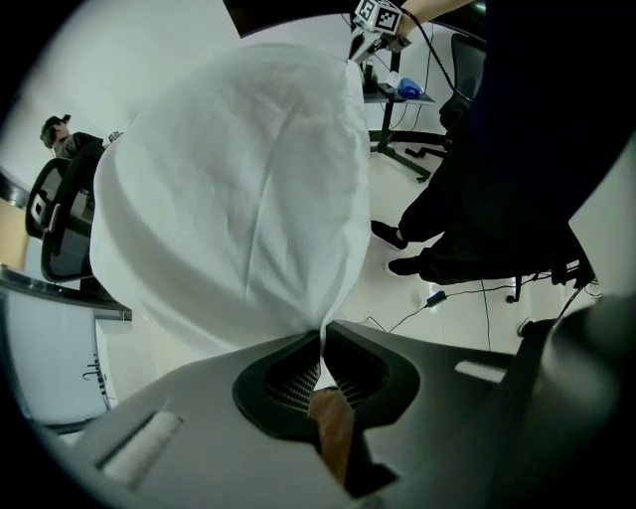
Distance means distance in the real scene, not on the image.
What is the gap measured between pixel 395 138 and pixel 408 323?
1484 mm

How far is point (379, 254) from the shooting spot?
2.891 feet

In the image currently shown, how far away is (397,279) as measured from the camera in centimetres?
82.3

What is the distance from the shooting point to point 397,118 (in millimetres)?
933

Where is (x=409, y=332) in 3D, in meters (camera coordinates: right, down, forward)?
(0.522, 0.482, 0.732)

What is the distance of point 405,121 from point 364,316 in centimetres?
156.4

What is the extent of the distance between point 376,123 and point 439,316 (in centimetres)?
151.2

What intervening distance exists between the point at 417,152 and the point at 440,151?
0.20 meters

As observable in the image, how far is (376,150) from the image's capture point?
1008 mm

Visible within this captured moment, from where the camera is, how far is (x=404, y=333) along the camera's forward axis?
735 millimetres

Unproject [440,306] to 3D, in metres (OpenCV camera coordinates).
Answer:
(0.743, 0.351, 0.745)

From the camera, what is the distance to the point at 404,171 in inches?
39.70

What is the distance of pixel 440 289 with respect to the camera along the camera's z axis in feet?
2.53

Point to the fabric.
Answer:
(248, 189)

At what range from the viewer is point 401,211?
942mm
